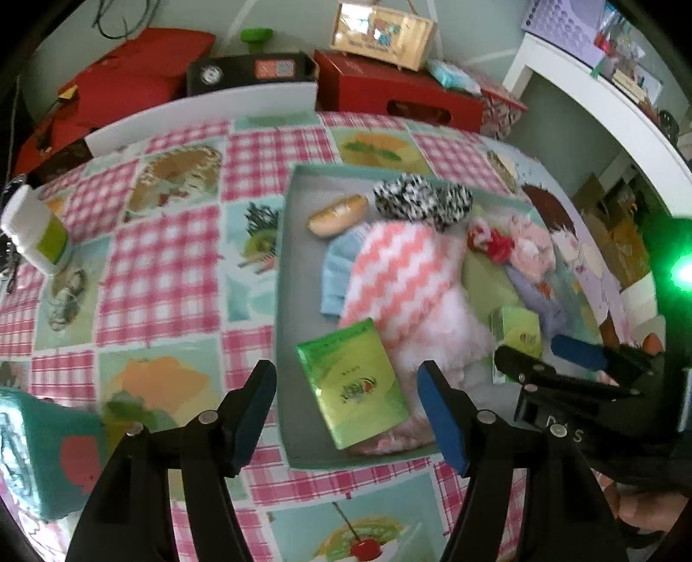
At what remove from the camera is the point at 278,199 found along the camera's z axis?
0.23m

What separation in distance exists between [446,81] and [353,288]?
1.760 ft

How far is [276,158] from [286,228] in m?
0.12

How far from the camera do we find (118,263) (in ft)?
0.58

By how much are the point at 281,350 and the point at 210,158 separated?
0.23 meters

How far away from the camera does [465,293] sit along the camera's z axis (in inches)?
6.50

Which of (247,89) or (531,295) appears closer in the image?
(531,295)

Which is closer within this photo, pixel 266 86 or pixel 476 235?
pixel 476 235

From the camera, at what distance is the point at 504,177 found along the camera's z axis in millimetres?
323

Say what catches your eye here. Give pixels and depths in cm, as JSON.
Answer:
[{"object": "checked bench", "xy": [160, 268], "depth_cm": 18.1}, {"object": "green tissue pack", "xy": [353, 385], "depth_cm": 13.5}]

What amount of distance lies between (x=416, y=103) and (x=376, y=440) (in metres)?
0.53

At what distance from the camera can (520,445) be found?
61mm

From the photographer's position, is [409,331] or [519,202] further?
[519,202]

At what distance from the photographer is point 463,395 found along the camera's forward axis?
0.281 ft

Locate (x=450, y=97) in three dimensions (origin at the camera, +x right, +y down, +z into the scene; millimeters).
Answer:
(209, -397, 388)

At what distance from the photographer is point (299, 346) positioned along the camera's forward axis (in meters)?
0.14

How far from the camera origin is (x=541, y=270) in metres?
0.20

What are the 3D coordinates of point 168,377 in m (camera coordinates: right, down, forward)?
(-0.121, 0.055, 0.148)
